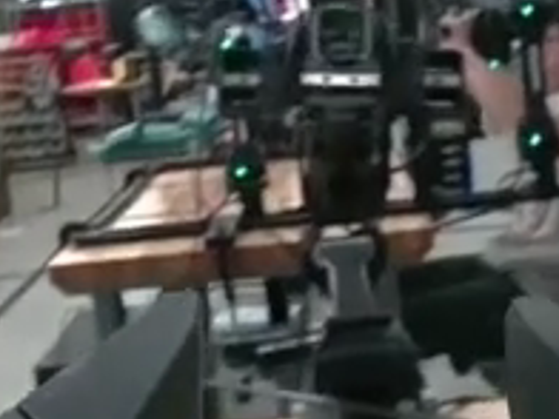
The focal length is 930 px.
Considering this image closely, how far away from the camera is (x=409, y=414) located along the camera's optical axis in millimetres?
798

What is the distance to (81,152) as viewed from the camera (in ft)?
18.740

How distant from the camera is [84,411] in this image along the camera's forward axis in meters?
0.075

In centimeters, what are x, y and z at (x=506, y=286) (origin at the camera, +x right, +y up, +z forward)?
(53.9, -18.2, 220.7)

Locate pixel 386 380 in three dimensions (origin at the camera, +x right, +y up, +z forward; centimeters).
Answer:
(8.9, -14.3, 77.8)

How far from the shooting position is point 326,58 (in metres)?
0.693

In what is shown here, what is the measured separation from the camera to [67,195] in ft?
19.031

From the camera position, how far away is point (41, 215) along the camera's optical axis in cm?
576.3

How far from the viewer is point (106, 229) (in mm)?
2023

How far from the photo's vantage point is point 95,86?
562.5 cm

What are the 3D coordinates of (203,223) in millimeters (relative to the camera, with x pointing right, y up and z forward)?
(-162, -29, 1977)

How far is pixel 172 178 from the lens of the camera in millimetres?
2486
